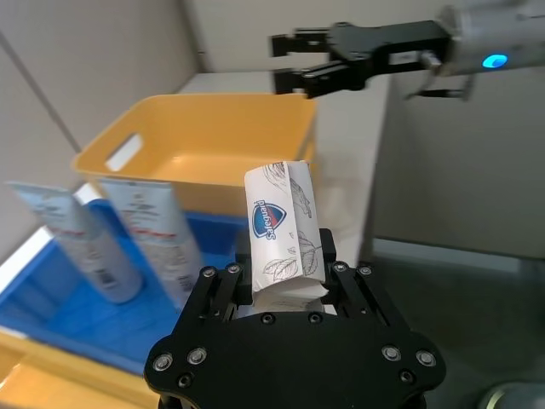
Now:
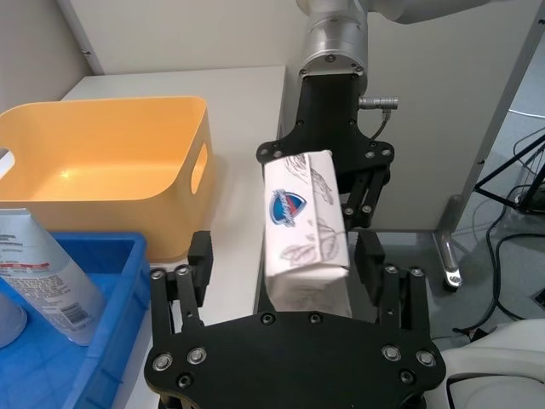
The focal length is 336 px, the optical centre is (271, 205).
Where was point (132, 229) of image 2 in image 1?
[240, 214]
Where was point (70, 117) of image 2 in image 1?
[192, 108]
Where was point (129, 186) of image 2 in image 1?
[234, 175]
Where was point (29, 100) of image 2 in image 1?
[153, 92]
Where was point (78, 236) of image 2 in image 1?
[192, 215]
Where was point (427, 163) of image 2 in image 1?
[543, 181]
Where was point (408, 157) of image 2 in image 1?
[520, 173]
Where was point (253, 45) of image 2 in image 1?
hidden
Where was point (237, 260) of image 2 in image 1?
hidden
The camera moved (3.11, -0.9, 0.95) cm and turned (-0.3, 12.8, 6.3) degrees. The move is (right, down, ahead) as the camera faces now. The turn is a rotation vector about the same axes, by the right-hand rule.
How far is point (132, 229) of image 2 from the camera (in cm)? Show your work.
In image 1: (240, 214)
Lens distortion: small
With the camera's turn undone = (240, 214) rotated by (0.3, -12.8, -6.3) degrees = (163, 220)
Parallax in x = 163 − 132 = 31 px
Pixels from centre = 163 − 271 = -108 px
Depth = (focal length × move right − pixels from centre × move ahead) / parallax = (336 × 3.11 − (-108) × 0.95) / 31 = (1044.96 − (-102.6)) / 31 = 1147.56 / 31 = 37.0 cm
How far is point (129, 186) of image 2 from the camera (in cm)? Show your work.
In image 1: (234, 175)
Lens distortion: small
With the camera's turn undone = (234, 175) rotated by (0.3, -12.8, -6.3) degrees = (151, 180)
Parallax in x = 151 − 129 = 22 px
Pixels from centre = 151 − 271 = -120 px
Depth = (focal length × move right − pixels from centre × move ahead) / parallax = (336 × 3.11 − (-120) × 0.95) / 22 = (1044.96 − (-114)) / 22 = 1158.96 / 22 = 52.7 cm
